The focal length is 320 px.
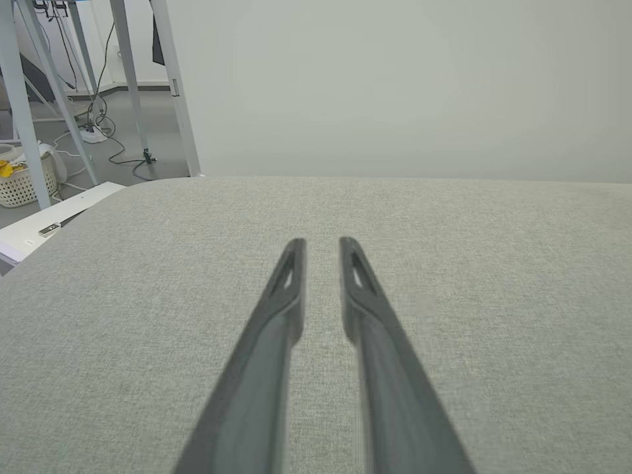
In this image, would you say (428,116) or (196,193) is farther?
(428,116)

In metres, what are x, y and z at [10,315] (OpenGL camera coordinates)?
(-0.248, -0.064, -0.247)

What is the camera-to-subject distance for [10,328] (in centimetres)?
23.8

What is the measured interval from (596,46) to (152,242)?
0.722 m

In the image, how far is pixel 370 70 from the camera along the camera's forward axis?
0.511m

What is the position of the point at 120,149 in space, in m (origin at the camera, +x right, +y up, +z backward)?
(-0.975, 0.439, -1.553)

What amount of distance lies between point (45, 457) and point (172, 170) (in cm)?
132.7

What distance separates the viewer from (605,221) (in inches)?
13.32

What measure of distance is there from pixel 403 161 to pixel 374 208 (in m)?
0.277

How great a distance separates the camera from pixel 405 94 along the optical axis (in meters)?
0.532

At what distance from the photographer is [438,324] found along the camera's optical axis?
23.2 centimetres

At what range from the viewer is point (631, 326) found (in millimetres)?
228

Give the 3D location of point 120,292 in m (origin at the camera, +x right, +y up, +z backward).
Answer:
(-0.165, -0.047, -0.265)

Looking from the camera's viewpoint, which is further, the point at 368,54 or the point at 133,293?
the point at 368,54

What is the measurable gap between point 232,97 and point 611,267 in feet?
1.762

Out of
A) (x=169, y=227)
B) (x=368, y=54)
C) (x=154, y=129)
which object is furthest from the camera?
(x=154, y=129)

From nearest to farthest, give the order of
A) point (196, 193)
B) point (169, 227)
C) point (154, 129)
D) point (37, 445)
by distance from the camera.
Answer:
point (37, 445), point (169, 227), point (196, 193), point (154, 129)

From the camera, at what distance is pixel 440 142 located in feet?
1.908

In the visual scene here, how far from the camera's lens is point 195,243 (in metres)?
0.316

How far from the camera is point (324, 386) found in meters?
0.199

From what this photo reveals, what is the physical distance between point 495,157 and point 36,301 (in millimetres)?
697

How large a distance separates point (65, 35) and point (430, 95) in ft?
8.261

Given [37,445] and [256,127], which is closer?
[37,445]
